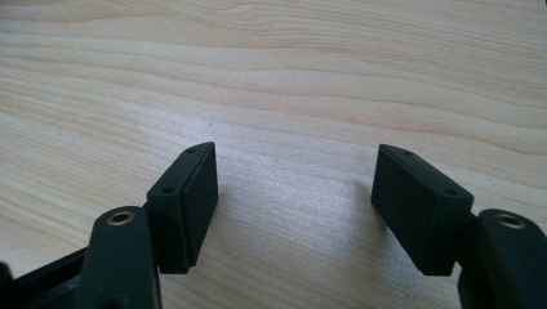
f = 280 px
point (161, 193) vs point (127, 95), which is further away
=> Point (127, 95)
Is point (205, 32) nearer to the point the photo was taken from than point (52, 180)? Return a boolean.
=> False
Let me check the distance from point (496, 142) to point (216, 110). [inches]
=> About 5.0 in
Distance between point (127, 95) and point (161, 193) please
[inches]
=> About 3.5 in
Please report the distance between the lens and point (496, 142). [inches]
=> About 4.9 in
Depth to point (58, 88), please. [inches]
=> About 5.3 in
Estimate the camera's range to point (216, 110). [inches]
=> About 5.1 in
